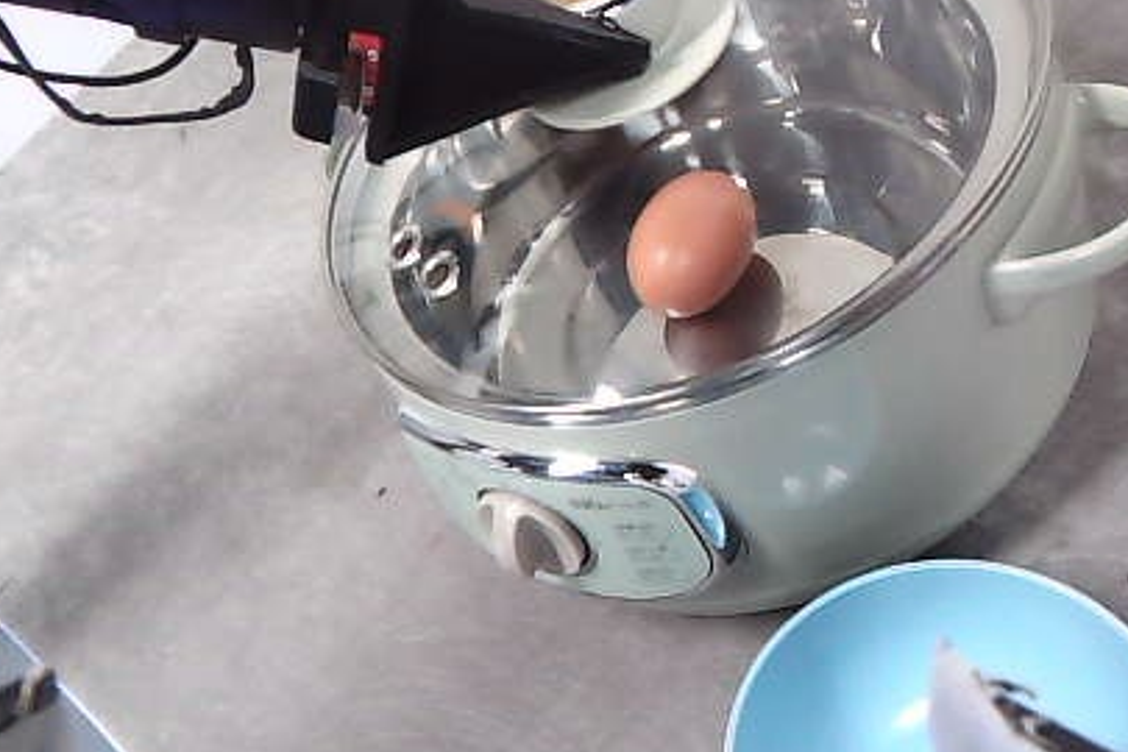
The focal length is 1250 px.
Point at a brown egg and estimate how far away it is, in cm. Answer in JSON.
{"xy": [692, 243], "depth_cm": 43.8}
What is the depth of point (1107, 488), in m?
0.413
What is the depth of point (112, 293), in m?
0.711
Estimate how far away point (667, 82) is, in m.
0.362
